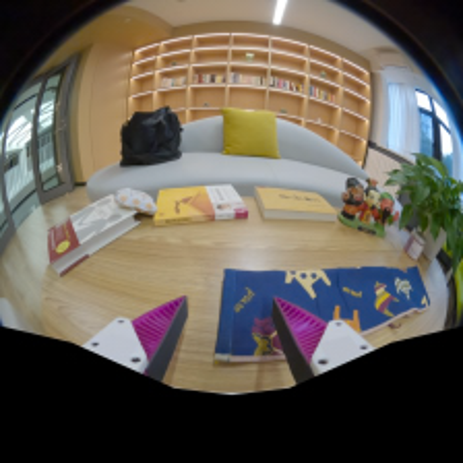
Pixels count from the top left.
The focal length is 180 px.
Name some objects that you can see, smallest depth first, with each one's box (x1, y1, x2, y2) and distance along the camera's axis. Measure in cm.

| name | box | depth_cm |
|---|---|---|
| blue patterned cloth | [215, 267, 430, 362] | 21.8 |
| white patterned pouch | [116, 188, 157, 215] | 32.3 |
| colorful figurine | [337, 178, 399, 238] | 39.0 |
| yellow book | [254, 186, 337, 221] | 41.7 |
| yellow book | [153, 184, 248, 225] | 41.9 |
| black bag | [120, 105, 182, 167] | 77.4 |
| yellow cushion | [221, 107, 279, 159] | 110.6 |
| light gray sofa | [87, 116, 368, 209] | 125.2 |

